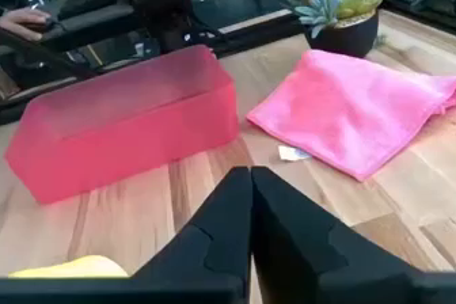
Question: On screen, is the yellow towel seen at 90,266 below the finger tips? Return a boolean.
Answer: true

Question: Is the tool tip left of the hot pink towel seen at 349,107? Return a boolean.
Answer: true

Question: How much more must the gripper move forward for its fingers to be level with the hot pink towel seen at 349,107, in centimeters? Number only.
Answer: 32.9

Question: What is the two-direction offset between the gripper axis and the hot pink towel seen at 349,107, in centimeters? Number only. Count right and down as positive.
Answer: (13.1, 10.0)

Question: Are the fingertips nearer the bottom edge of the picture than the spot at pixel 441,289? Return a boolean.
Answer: false

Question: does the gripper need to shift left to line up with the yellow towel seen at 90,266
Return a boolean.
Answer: true

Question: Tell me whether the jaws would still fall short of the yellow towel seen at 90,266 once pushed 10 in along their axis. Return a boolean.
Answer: false

